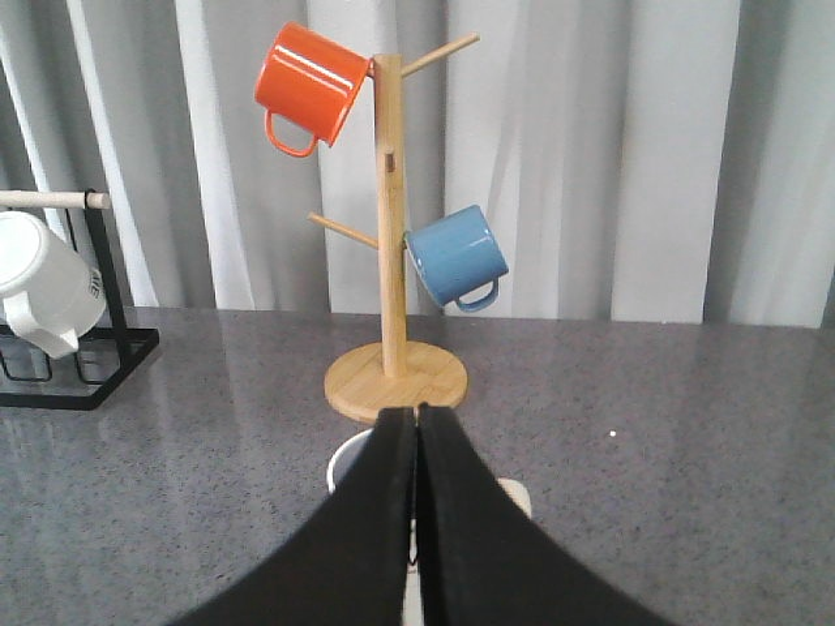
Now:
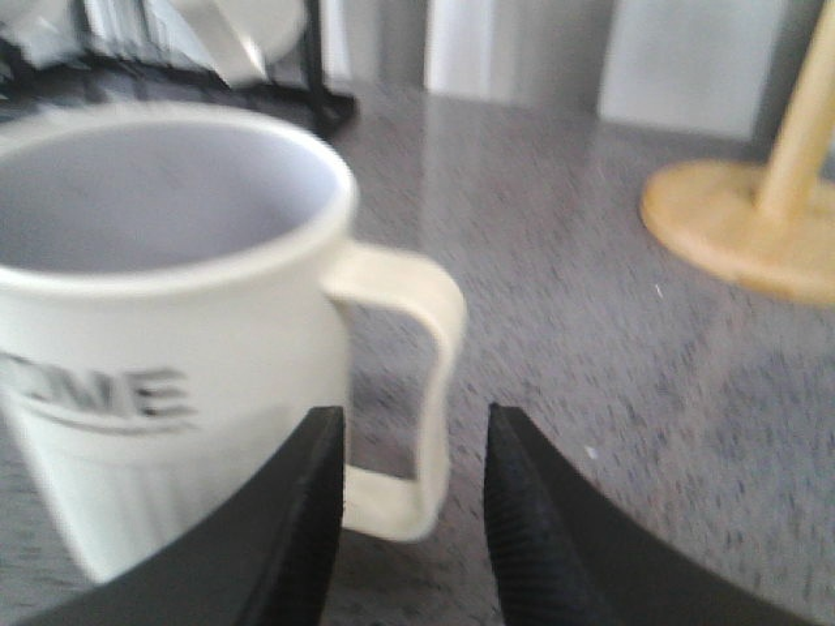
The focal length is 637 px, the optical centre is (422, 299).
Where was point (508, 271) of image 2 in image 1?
[234, 439]
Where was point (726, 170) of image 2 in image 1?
[378, 348]
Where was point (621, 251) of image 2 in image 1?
[305, 413]
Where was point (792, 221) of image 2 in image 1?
[399, 378]
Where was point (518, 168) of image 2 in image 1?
[261, 364]
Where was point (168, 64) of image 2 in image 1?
hidden
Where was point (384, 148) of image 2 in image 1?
[176, 363]
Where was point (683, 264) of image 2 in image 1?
[336, 415]
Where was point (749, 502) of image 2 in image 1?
hidden
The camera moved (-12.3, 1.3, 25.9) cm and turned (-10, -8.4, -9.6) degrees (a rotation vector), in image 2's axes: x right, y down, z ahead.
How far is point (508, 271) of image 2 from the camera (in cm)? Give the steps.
In image 1: (234, 439)
Lens distortion: small
Corrected for the turn = (234, 439) rotated by (10, 8.4, 9.6) degrees = (324, 300)
Parallax in x = 324 - 508 = -184 px
Pixels from centre = 324 - 422 = -98 px
Depth = (focal length · move right - pixels from centre · move ahead) / parallax = (637 · (-12.3) - (-98) · 25.9) / (-184) = (-7835.1 - (-2538.2)) / (-184) = -5296.9 / (-184) = 28.8 cm
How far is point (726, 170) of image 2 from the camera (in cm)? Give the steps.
In image 1: (378, 348)
Lens distortion: small
Corrected for the turn = (378, 348) rotated by (10, 8.4, 9.6) degrees = (473, 237)
Parallax in x = 473 - 726 = -253 px
Pixels from centre = 473 - 422 = 51 px
Depth = (focal length · move right - pixels from centre · move ahead) / parallax = (637 · (-12.3) - 51 · 25.9) / (-253) = (-7835.1 - 1320.9) / (-253) = -9156 / (-253) = 36.2 cm
